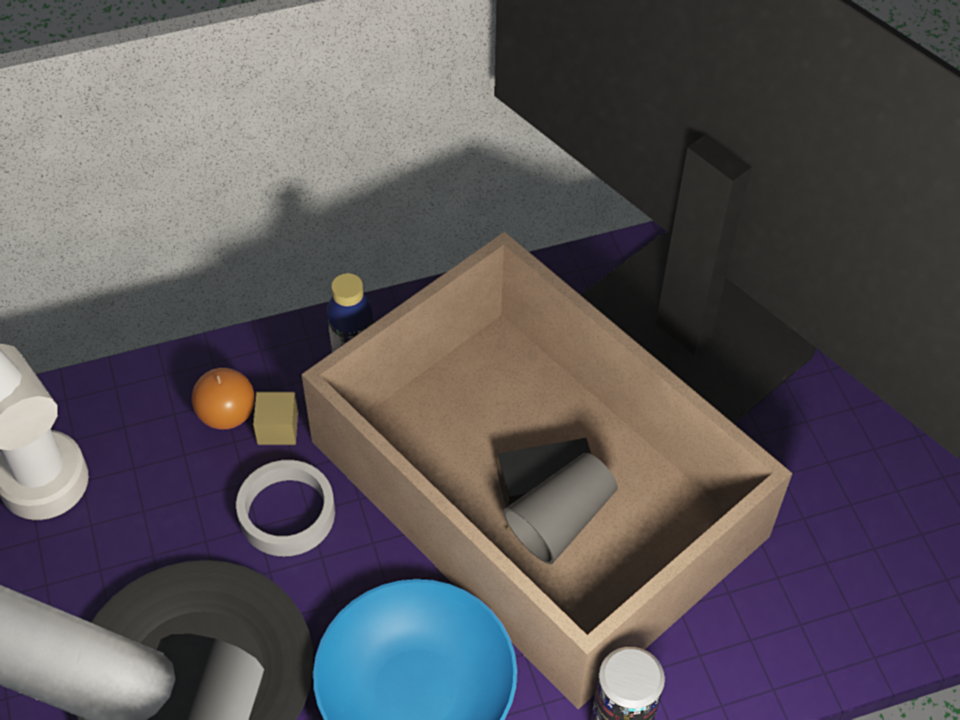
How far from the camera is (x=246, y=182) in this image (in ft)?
5.484

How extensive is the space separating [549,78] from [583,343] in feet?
0.893

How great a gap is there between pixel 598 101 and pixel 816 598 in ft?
1.716

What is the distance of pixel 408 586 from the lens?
53.66 inches

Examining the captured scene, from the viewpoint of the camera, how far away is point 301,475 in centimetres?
146.0

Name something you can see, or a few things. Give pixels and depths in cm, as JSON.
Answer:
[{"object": "cup", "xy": [561, 507], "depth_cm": 136.0}]

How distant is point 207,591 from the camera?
54.70 inches

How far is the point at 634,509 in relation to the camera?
1452 millimetres

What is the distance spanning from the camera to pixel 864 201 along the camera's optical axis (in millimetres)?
1251

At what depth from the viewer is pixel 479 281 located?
1504mm

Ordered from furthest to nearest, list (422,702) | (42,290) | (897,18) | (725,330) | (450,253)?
(897,18) > (450,253) > (42,290) > (725,330) > (422,702)

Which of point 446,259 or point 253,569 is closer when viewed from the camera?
point 253,569

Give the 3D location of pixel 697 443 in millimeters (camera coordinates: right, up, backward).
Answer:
(207, -79, -1418)

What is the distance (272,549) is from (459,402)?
0.247 meters

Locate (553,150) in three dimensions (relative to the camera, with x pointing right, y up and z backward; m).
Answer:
(0.089, 0.252, -1.795)

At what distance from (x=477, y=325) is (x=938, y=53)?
5.770 ft

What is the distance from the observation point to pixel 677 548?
1.428 metres

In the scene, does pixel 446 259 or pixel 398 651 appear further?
pixel 446 259
